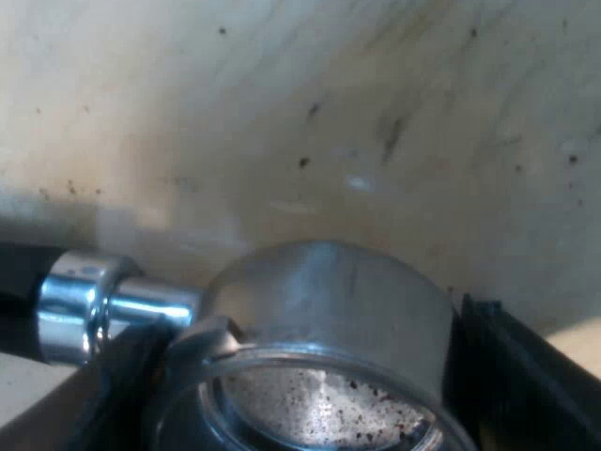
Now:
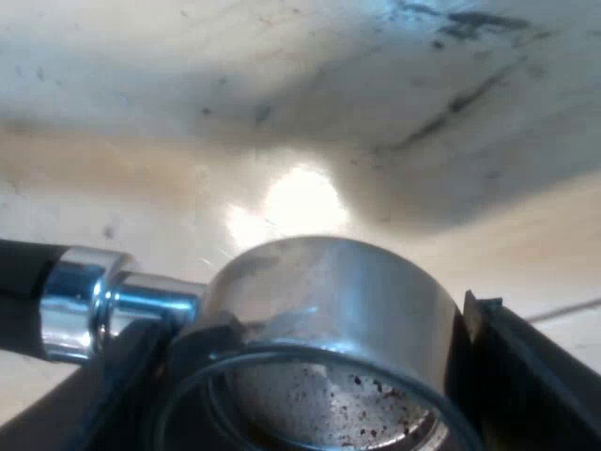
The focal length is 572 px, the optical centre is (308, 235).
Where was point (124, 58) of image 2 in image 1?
[163, 134]
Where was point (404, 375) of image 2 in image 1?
moved
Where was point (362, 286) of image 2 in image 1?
moved
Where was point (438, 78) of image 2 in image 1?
out of view
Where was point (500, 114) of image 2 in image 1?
out of view
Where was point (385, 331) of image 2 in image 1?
moved
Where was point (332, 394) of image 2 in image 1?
moved
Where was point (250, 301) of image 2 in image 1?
moved
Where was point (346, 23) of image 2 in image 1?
out of view
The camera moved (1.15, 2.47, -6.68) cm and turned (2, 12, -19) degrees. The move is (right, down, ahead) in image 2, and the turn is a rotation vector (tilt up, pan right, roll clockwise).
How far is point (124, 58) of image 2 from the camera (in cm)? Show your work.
In image 1: (163, 134)
Lens distortion: small
Corrected for the turn = (163, 134) rotated by (-2, -12, 19) degrees = (72, 83)
Parallax in x = 72 - 124 = -52 px
Pixels from centre = 72 - 308 = -236 px
Depth = (focal length × move right - pixels from centre × move ahead) / parallax = (572 × 1.15 - (-236) × (-6.68)) / (-52) = (657.8 - 1576.48) / (-52) = -918.68 / (-52) = 17.7 cm
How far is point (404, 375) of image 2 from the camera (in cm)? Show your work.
In image 1: it moved, so can't triangulate
Estimated depth ≈ 8.8 cm
